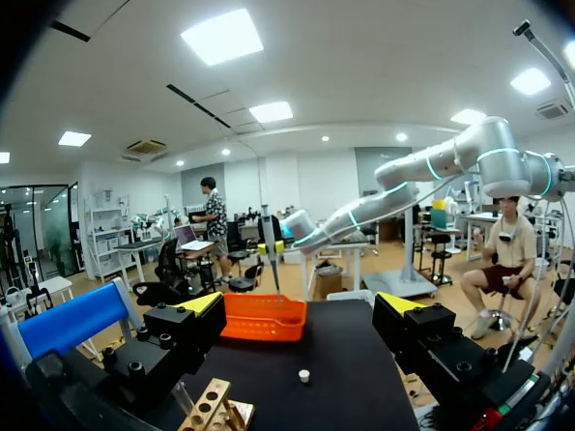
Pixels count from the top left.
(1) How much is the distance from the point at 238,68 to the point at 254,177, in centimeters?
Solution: 385.6 cm
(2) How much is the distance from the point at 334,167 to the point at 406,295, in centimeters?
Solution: 396.8 cm
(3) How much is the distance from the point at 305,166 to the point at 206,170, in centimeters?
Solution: 296.7 cm
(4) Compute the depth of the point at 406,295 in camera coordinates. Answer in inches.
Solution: 70.2 in
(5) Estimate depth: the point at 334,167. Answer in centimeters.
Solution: 515.4 cm
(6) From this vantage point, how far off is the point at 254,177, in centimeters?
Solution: 552.7 cm
